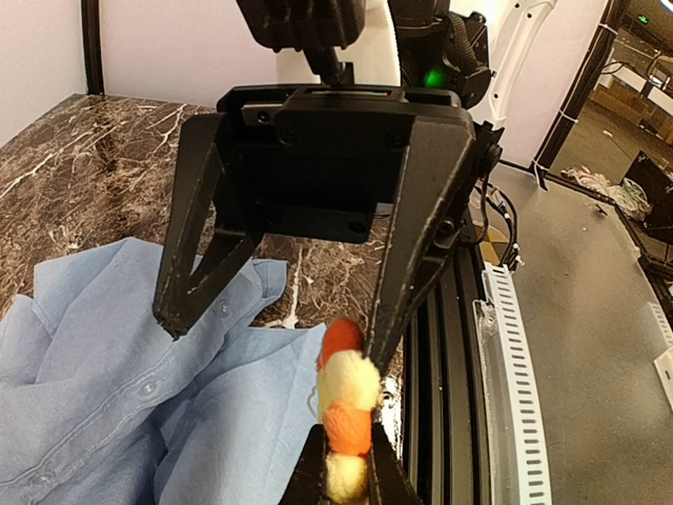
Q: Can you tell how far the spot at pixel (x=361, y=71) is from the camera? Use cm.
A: 13.1 centimetres from the camera.
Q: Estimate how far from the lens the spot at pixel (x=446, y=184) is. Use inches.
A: Somewhere near 3.9 inches.
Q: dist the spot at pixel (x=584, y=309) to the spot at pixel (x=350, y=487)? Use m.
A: Somewhere around 0.504 metres.
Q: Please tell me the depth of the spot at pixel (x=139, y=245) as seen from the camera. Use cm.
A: That's 24.8 centimetres.
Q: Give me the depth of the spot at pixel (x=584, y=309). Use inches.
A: Approximately 16.6 inches.
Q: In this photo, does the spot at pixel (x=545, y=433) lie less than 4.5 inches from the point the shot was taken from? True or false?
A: False
